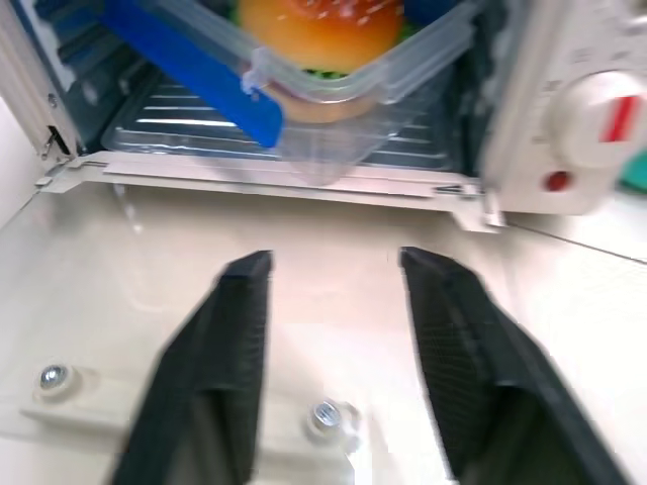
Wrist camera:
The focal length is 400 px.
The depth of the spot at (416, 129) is 26 cm.
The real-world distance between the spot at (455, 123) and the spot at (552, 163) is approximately 7 cm.
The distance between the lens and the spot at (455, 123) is 25 cm.
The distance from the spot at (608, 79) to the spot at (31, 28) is 28 cm.
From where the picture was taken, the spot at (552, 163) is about 20 cm away.
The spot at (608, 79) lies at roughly 17 cm from the camera.
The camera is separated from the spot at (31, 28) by 21 cm.
